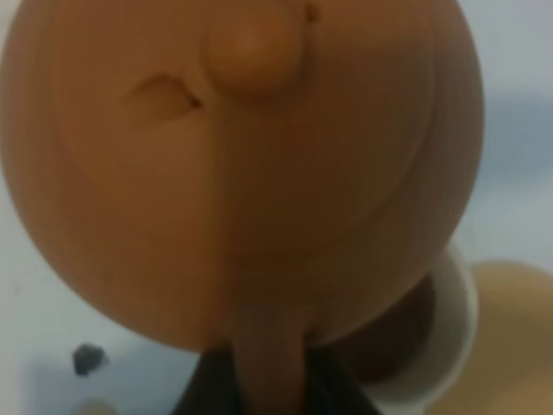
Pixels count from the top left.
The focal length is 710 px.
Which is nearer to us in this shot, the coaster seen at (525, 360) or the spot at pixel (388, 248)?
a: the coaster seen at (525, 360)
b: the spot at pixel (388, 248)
b

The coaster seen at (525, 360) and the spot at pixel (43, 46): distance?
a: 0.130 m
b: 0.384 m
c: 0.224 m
c

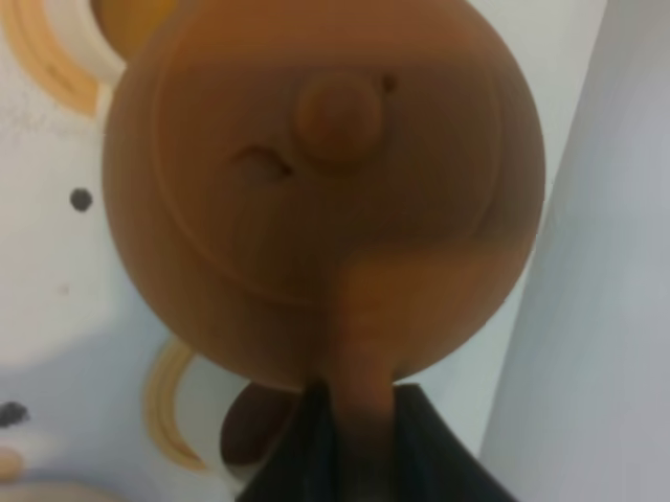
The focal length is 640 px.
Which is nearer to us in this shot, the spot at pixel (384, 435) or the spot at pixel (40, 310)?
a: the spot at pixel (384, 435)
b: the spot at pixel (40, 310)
a

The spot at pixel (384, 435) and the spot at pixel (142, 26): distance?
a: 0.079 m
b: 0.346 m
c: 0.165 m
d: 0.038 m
c

